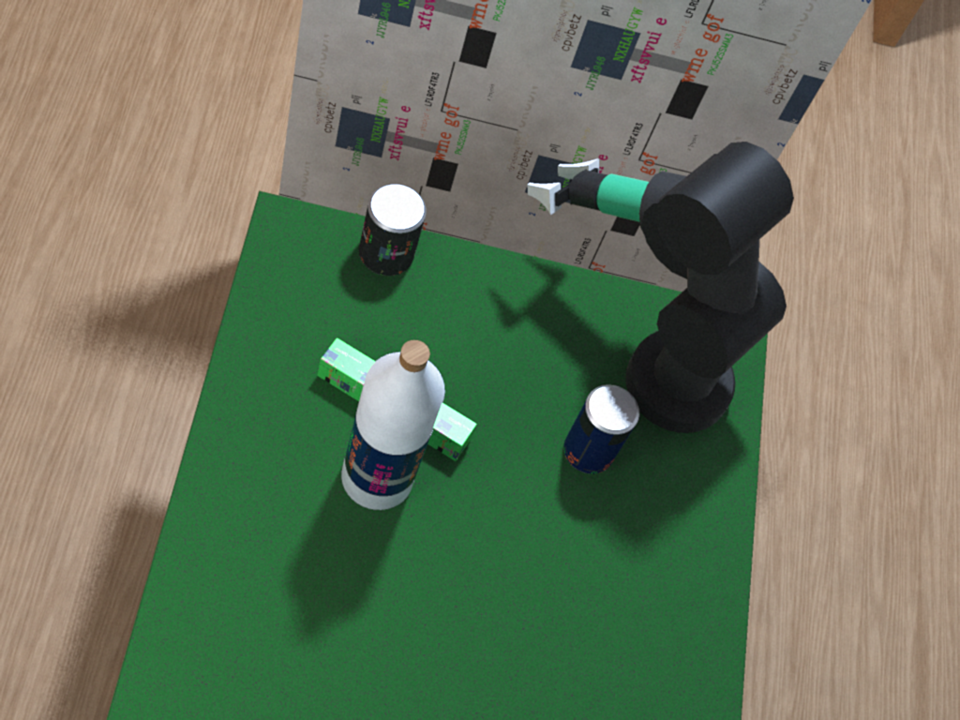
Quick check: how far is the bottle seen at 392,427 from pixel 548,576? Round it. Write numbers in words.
one foot

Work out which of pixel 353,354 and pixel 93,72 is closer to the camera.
pixel 353,354

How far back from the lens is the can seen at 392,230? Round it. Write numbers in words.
six feet

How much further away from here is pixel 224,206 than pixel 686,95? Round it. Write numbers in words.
two feet

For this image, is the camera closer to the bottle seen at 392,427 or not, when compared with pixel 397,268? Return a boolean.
true

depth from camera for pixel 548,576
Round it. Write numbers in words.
six feet

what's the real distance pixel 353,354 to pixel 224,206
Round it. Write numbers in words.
three feet

